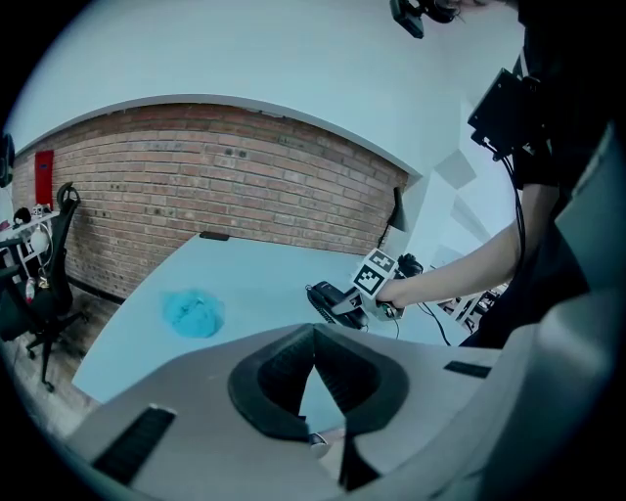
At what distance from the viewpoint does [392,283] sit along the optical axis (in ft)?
0.99

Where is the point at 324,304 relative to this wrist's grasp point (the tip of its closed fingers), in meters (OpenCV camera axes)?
(0.029, 0.117, 0.315)

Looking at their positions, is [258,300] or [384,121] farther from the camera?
[384,121]

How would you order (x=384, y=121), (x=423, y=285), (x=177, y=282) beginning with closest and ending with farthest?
(x=423, y=285)
(x=177, y=282)
(x=384, y=121)

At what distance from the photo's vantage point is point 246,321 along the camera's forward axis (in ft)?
1.06

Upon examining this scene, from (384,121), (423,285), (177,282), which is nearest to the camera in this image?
(423,285)

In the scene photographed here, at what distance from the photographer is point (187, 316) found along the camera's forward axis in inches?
9.34

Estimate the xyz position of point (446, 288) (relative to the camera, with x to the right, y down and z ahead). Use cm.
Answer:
(27.3, 8.2, 23.3)

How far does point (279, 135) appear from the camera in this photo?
2.112 ft

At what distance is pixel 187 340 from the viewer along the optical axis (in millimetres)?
222

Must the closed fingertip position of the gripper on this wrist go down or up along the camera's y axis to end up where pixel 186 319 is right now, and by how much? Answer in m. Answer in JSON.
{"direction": "down", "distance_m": 0.095}

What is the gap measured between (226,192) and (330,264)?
66.9 centimetres

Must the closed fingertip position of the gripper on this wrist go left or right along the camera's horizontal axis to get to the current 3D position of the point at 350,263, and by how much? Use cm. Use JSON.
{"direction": "right", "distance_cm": 22.2}

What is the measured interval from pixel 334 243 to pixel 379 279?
0.69 meters

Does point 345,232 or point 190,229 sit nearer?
point 190,229

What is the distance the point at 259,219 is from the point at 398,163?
91.6 cm

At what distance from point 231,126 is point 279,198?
18.01 inches

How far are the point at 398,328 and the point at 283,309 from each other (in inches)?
15.24

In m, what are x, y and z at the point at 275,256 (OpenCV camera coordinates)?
(-0.175, 0.043, 0.695)

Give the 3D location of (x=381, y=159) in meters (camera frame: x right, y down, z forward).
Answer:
(0.456, -0.581, 0.826)

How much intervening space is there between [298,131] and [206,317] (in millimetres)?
875

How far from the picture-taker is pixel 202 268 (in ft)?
1.48

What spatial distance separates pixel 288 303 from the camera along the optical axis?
16.76 inches

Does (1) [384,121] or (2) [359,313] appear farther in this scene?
(1) [384,121]

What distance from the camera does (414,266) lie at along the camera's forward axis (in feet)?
1.58

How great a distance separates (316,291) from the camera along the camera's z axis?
0.45m

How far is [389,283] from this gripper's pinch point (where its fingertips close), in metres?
0.26
